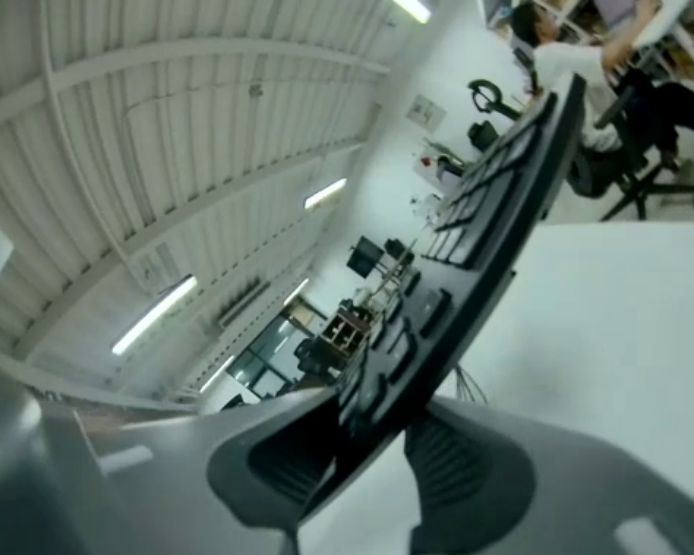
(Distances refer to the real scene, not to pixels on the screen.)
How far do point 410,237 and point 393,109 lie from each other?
8.478 ft

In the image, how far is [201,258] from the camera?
9.060 ft

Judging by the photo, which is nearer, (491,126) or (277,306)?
(491,126)

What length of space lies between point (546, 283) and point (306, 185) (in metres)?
4.15

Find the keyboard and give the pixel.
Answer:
(486, 213)

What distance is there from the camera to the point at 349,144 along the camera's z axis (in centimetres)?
378.7

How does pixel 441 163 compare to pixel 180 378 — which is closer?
pixel 441 163

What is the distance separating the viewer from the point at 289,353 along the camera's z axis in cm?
489.1

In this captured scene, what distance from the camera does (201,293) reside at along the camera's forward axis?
3.22 meters

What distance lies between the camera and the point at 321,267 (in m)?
5.66

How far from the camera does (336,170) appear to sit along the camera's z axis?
441.6 cm

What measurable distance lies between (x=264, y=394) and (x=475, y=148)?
6261 millimetres

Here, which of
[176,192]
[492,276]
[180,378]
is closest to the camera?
[492,276]

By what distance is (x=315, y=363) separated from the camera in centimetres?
271.3

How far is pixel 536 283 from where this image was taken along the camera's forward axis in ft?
0.95

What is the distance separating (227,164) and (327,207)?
10.309 feet

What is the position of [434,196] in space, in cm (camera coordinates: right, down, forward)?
(142.1, -135.5, 339.5)

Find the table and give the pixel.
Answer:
(677, 331)

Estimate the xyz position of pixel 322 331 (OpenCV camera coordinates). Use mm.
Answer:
(-480, 1050, 4234)
